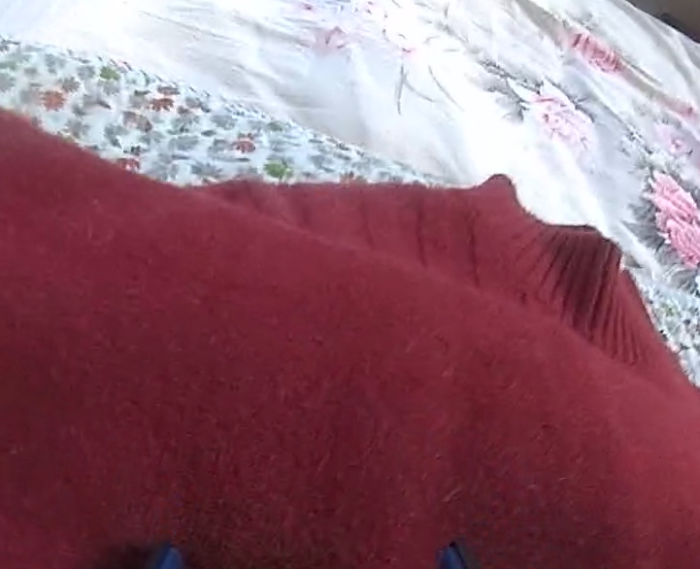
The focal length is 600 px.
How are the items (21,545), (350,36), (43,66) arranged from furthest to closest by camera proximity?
(350,36), (43,66), (21,545)

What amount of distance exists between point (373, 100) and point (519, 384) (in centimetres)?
44.5

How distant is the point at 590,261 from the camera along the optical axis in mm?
282

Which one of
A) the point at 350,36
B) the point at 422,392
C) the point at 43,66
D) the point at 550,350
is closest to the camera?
the point at 422,392

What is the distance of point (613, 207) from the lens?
61.0 centimetres

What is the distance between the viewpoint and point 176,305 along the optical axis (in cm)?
14.0

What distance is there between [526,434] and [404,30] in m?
0.598

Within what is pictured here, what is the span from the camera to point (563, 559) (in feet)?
0.454

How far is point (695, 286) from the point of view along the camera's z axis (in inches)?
22.24

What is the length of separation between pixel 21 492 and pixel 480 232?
0.214 meters

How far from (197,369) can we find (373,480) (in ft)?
0.161

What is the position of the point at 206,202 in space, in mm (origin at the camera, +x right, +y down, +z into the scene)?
(-40, -24, 168)

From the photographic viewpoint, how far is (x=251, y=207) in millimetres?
211

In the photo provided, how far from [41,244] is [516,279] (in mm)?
196

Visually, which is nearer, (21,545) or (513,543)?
(21,545)

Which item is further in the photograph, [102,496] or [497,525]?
[497,525]

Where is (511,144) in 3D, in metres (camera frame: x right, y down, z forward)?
(0.167, -0.150, 0.600)

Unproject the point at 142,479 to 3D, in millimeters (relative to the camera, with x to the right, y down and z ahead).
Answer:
(-43, 40, 115)

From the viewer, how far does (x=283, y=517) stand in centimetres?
12.4

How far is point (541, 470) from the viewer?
0.152 m

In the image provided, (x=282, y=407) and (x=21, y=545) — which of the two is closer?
(x=21, y=545)

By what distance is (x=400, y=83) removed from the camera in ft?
1.922

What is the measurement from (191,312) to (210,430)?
0.098 ft
